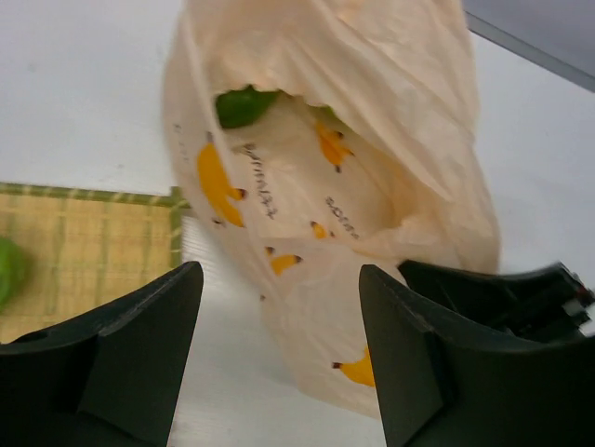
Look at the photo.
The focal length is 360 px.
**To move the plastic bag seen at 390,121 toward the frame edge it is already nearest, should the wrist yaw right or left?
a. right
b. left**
b

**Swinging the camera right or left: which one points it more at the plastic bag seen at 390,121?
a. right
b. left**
a

